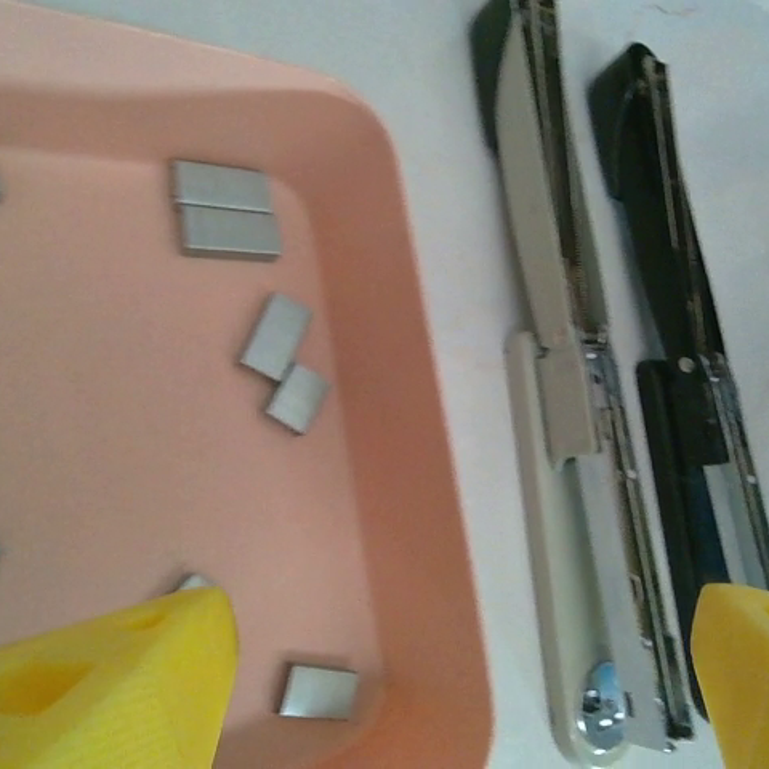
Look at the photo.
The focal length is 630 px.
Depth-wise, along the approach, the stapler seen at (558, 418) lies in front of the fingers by 12.3 centimetres.
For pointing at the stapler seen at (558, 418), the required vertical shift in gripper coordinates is down.
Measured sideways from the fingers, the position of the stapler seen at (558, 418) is 3.4 centimetres to the right.
